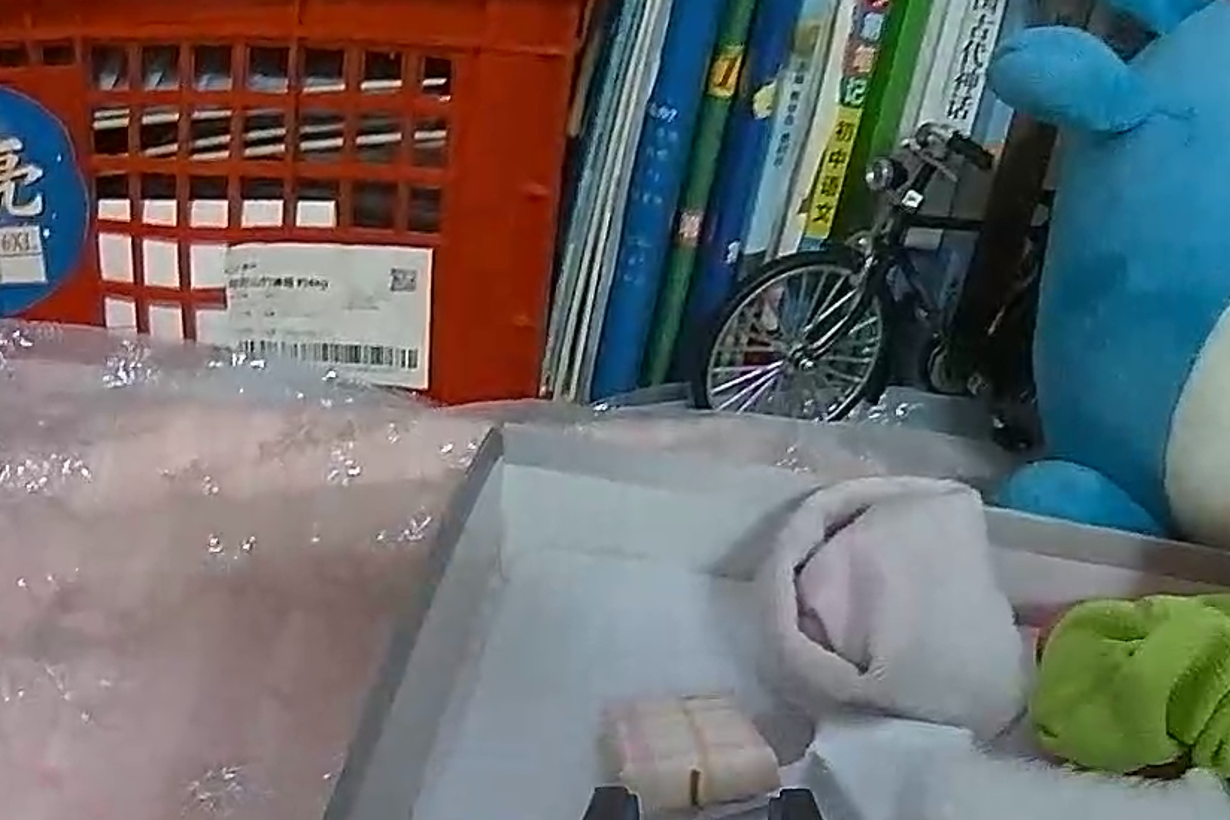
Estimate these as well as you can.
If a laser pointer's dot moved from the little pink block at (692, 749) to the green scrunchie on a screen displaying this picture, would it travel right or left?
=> right
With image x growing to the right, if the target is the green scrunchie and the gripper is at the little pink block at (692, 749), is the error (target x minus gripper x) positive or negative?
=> positive
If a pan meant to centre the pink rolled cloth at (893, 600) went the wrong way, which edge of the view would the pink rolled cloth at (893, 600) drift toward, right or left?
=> right
